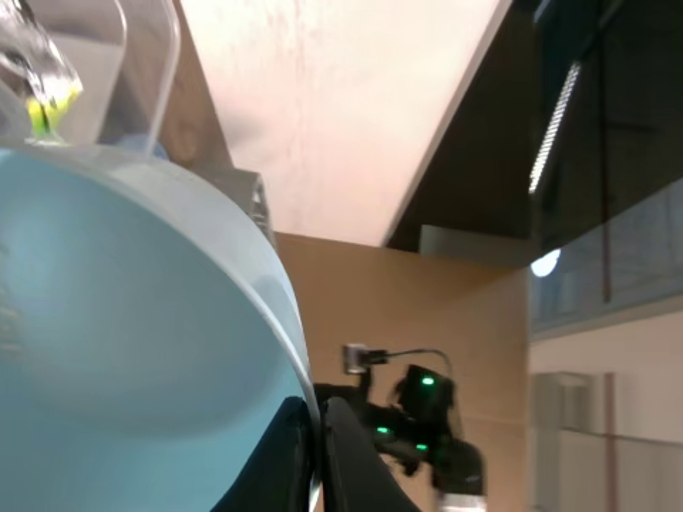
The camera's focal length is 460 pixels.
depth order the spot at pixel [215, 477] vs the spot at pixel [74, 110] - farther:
spot at pixel [74, 110]
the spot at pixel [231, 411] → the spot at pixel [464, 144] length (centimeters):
71.0
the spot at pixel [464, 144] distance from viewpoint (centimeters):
77.4
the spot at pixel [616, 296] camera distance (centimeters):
214.0
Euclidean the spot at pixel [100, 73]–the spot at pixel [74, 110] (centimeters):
3.0
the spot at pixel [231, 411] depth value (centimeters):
14.7
